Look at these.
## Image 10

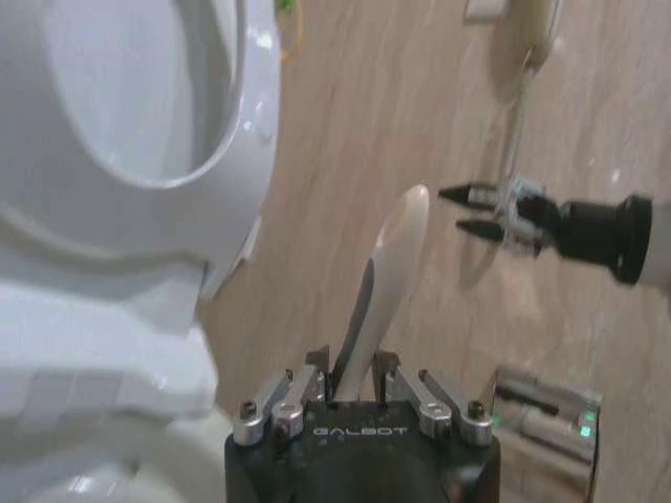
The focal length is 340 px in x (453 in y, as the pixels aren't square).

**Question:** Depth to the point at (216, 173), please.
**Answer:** approximately 407 mm

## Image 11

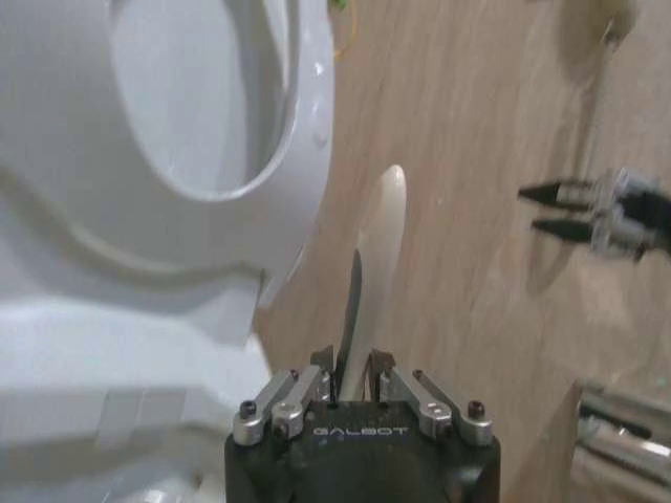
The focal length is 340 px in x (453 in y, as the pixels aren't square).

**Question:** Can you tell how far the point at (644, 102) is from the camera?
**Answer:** approximately 580 mm

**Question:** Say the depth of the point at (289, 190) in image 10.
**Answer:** approximately 848 mm

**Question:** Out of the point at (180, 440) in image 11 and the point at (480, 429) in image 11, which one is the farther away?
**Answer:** the point at (180, 440) in image 11

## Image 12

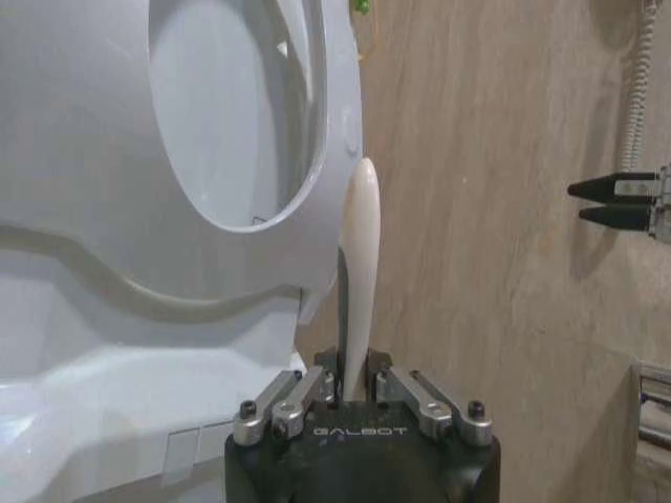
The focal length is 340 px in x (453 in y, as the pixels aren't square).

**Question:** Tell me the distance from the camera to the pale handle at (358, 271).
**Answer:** approximately 167 mm

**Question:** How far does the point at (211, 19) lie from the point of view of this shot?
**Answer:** approximately 396 mm

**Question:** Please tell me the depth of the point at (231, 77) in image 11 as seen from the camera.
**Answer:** approximately 453 mm

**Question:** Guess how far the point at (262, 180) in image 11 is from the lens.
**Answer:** approximately 382 mm

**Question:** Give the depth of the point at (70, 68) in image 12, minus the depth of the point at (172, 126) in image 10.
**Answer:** -247 mm

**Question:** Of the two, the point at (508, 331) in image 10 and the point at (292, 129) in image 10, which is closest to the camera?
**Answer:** the point at (508, 331) in image 10

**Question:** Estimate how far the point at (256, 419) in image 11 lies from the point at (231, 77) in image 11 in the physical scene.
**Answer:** approximately 419 mm

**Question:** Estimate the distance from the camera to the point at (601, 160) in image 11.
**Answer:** approximately 593 mm

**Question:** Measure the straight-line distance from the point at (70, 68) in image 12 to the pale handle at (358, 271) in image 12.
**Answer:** approximately 209 mm

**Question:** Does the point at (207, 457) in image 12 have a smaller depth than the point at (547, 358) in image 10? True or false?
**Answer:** true

